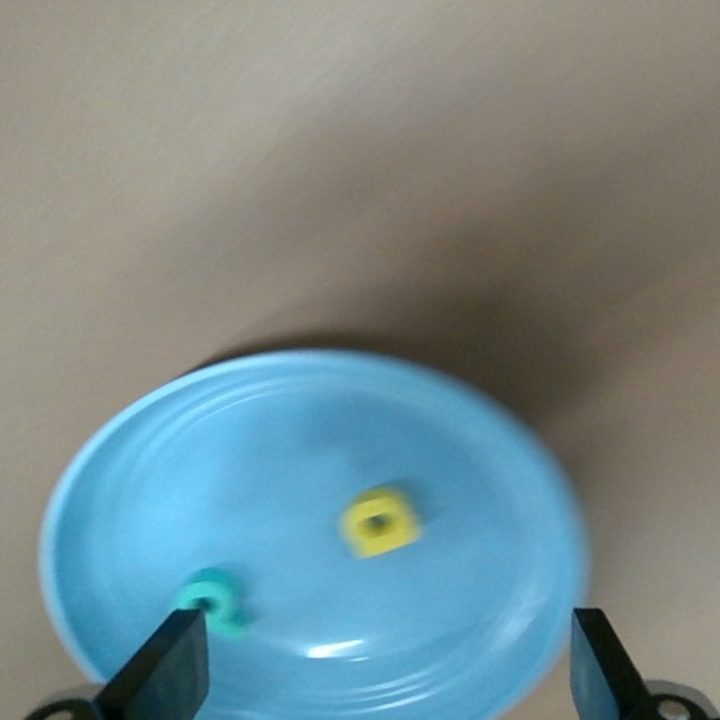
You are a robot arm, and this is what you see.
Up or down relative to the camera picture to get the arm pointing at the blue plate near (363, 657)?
down
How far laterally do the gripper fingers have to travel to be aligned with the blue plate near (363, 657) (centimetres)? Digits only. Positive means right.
-1.9
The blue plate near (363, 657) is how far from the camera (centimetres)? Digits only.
26.8
